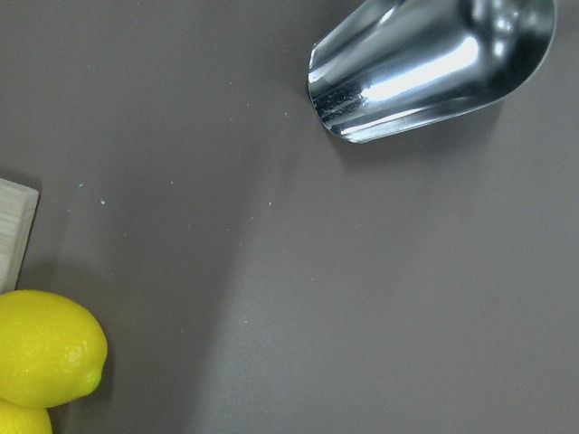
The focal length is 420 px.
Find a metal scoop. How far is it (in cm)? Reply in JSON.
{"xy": [425, 62], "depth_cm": 26.8}
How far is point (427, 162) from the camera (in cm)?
29.2
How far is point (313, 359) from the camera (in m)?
0.303
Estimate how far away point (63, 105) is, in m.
0.295
